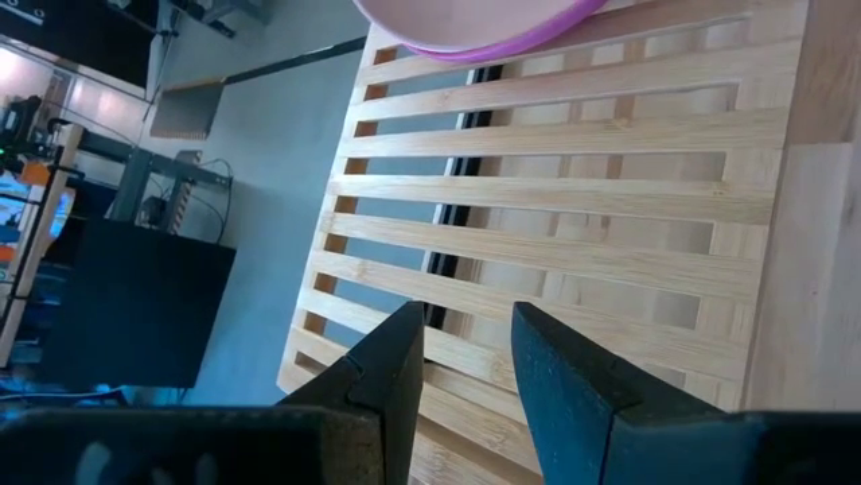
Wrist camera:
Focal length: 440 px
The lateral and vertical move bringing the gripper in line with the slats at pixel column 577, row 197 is 5 centimetres to the right and 1 centimetre up.
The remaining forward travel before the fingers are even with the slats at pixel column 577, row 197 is 9 centimetres.
